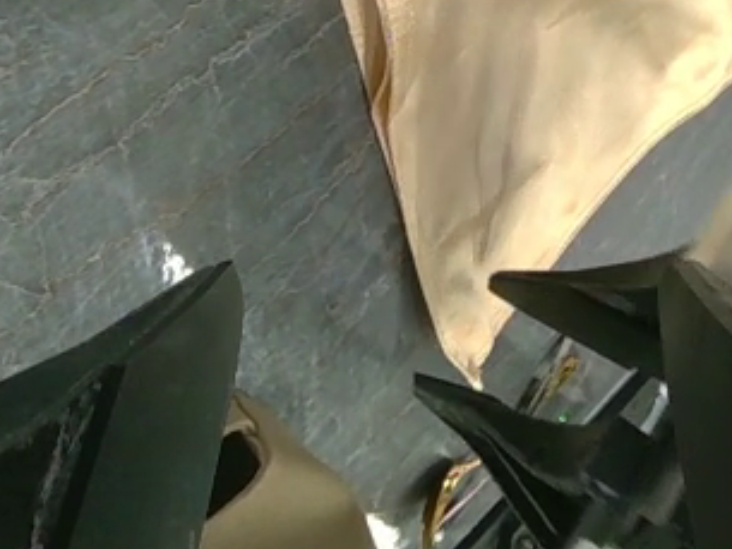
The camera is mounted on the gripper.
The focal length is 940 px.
Q1. what is distance of the spot at pixel (186, 135) to the camera
Use centimeters.
A1. 22.0

Q2. What's the range from the camera to the spot at pixel (241, 478)? Use centimeters.
A2. 26.6

Q3. Which of the spot at pixel (1, 403) or the spot at pixel (178, 20) is the shorter distance from the camera?
A3. spot at pixel (1, 403)

Q4. What's the additional depth of the spot at pixel (253, 257) compared with the spot at pixel (20, 411)? Use centimeters.
A4. 17.3

Q5. camera to the spot at pixel (603, 300) distance pls
Use centimeters.
A5. 32.3

